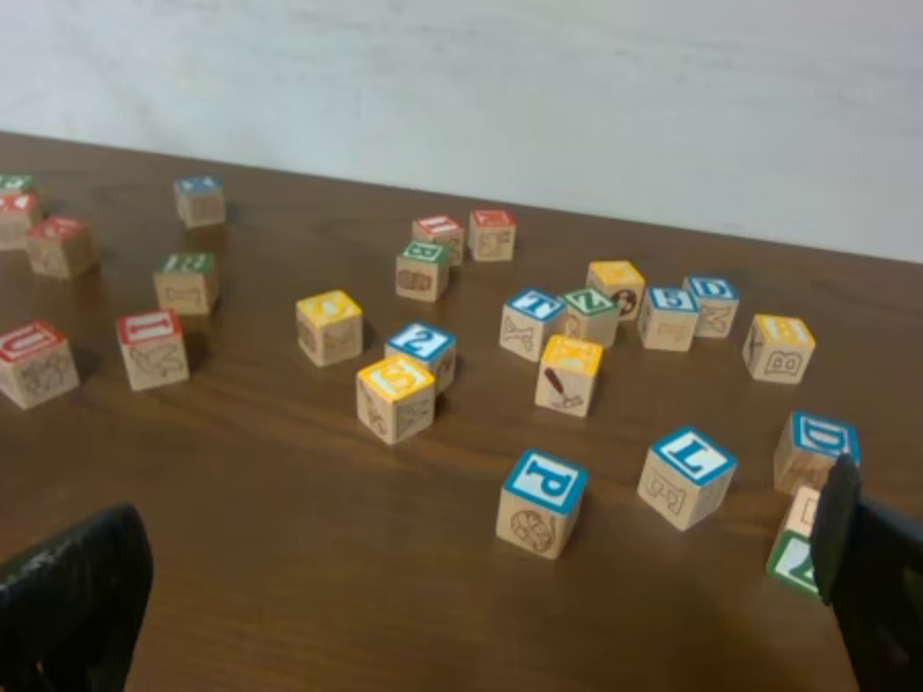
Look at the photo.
Q1. How far does the hand have to reach forward to get level with the cube at 540,501?
A1. 15.1 centimetres

Q2. right shift needed to reach the cube at 540,501? Write 1 for yes and 0 for no.
A2. 1

